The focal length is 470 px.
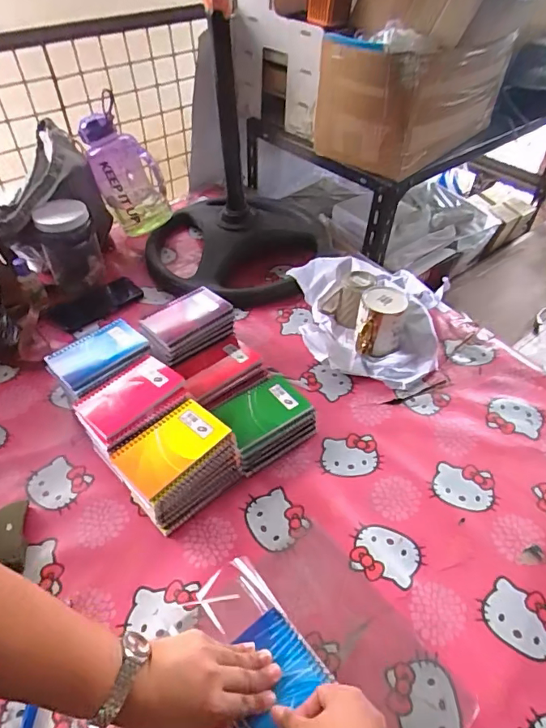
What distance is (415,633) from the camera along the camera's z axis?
516 millimetres

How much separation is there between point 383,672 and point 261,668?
14.1 centimetres

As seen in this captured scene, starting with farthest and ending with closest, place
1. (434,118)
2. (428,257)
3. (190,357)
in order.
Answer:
1. (428,257)
2. (434,118)
3. (190,357)

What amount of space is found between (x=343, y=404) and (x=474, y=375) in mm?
232

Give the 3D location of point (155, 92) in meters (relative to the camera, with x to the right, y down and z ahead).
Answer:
(-0.261, -0.600, 1.036)

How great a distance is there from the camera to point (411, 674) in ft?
1.593

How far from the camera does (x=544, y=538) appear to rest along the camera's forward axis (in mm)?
587

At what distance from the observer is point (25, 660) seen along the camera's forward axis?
1.082 ft

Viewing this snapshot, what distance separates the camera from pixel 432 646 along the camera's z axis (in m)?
0.508

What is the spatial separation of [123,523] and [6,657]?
28.1 cm

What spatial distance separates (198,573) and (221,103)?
957mm

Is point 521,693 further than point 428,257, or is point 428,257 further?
point 428,257

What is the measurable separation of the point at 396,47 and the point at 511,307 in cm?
83.5

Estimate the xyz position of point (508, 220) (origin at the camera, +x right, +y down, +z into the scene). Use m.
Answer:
(0.670, -0.407, 1.333)

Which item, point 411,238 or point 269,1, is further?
point 411,238

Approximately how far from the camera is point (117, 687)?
371mm

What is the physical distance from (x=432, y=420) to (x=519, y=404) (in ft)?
0.474

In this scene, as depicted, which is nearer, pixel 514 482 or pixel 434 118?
pixel 514 482

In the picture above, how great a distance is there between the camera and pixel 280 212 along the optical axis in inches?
43.05

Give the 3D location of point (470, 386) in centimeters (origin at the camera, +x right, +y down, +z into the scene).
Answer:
(32.3, 3.6, 76.6)

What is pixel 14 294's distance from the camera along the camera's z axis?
92.0cm

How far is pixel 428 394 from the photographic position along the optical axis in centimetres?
75.2

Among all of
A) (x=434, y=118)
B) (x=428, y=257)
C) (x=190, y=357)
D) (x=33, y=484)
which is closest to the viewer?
(x=33, y=484)
